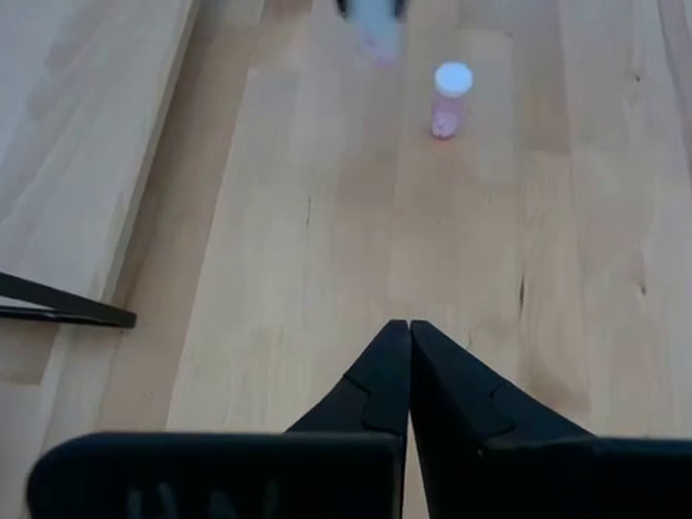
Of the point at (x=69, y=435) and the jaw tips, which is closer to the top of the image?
The jaw tips
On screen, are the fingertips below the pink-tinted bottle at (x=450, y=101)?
Yes
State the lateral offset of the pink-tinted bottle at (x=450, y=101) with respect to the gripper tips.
Right 52 mm
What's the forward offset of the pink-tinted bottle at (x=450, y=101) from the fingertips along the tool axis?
273 mm
